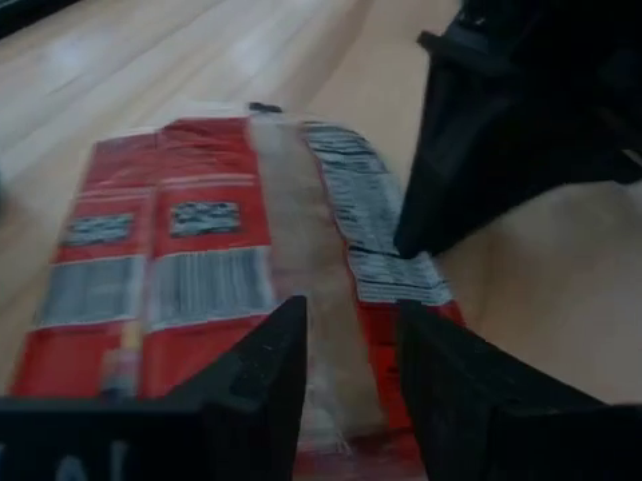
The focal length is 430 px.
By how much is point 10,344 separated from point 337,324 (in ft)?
0.372

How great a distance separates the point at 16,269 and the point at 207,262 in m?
0.081

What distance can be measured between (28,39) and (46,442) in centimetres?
39.6

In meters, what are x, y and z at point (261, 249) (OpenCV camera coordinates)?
(-0.023, 0.003, 0.165)

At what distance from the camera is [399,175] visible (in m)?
0.208

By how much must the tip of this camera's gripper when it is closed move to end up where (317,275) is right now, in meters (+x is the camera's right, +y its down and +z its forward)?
(-0.010, -0.007, 0.050)

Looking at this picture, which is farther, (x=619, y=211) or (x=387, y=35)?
(x=387, y=35)

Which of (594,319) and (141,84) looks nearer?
(594,319)

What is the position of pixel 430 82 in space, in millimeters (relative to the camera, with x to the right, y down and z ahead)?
(38, -55, 150)

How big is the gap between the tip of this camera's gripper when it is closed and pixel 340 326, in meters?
0.038

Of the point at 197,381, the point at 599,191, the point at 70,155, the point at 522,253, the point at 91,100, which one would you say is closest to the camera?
the point at 197,381

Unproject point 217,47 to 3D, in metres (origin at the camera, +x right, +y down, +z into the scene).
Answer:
(-0.075, -0.140, 0.313)

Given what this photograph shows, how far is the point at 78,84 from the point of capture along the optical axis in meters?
0.277

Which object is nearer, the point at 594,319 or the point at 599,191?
the point at 594,319

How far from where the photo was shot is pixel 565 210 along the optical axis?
19.0cm

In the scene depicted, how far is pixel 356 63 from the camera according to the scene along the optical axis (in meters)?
0.290

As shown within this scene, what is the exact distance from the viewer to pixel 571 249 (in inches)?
6.87

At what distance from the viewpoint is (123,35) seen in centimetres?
33.2

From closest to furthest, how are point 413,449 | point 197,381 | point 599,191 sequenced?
point 197,381 < point 413,449 < point 599,191

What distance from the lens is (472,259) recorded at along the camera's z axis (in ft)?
0.563

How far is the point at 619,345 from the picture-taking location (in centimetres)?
14.5

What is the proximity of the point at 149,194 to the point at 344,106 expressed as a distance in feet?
0.410

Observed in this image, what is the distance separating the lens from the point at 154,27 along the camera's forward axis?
34.1cm

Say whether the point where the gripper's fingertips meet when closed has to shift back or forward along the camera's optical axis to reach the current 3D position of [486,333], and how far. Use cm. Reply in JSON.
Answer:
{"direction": "forward", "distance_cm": 3.9}

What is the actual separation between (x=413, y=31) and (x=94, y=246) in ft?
0.895

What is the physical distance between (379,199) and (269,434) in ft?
0.466

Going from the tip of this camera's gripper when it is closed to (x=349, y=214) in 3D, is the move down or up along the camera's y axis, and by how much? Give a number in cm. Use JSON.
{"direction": "up", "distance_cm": 3.1}
